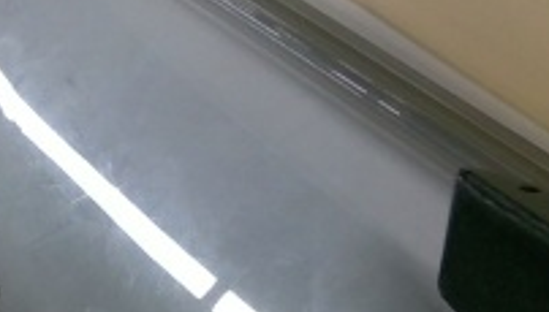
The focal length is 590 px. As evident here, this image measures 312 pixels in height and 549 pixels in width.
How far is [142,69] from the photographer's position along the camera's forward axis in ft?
0.422

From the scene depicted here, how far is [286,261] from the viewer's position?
0.111 metres

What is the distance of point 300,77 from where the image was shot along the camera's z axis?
133 millimetres

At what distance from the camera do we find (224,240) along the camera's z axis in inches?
4.36

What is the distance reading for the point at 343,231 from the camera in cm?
11.6

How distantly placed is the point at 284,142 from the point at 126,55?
40mm

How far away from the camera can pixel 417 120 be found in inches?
5.16

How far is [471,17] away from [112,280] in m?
0.086

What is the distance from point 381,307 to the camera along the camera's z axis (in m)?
0.109

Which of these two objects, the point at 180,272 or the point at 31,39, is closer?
the point at 180,272

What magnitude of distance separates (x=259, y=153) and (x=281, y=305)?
31 millimetres

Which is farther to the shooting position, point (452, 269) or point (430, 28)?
point (430, 28)

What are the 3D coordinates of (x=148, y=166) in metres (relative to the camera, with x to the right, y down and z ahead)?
(-0.025, 0.002, 0.116)

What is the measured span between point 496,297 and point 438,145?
0.050 metres

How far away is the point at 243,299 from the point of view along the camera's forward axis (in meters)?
0.105

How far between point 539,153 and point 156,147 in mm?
76

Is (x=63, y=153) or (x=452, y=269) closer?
(x=452, y=269)

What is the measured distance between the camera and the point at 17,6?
13.3 centimetres

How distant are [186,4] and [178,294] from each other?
71 mm

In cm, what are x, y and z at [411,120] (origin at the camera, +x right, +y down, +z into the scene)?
(2.8, -0.7, 13.1)

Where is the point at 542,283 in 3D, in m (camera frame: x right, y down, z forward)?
(0.031, 0.015, 0.076)
